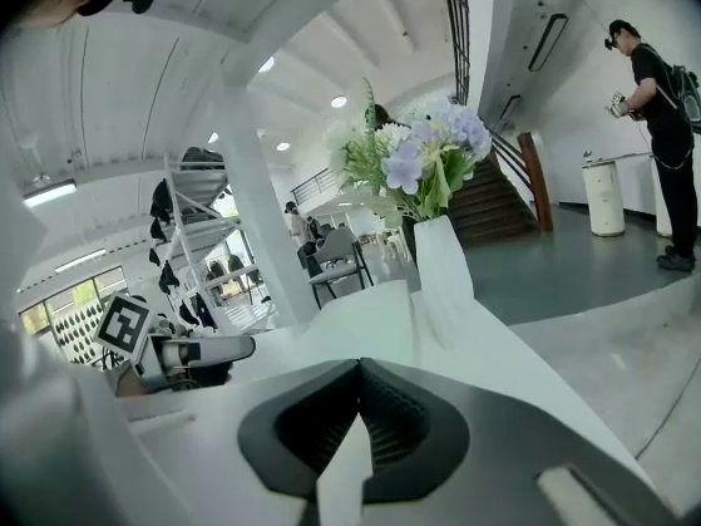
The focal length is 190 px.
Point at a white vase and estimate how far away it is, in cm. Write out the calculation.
Pixel: (445, 280)
Opposite edges: (422, 288), (469, 276)
Apparent size = √((469 - 422)² + (288 - 276)²) = 49 px
Actual size ≈ 7.0 cm
Distance from the camera = focal length · actual size / apparent size = 190 · 7.0 / 49 = 27.1 cm
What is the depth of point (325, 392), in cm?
7.5
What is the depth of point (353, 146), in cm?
20.7
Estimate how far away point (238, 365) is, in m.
0.454
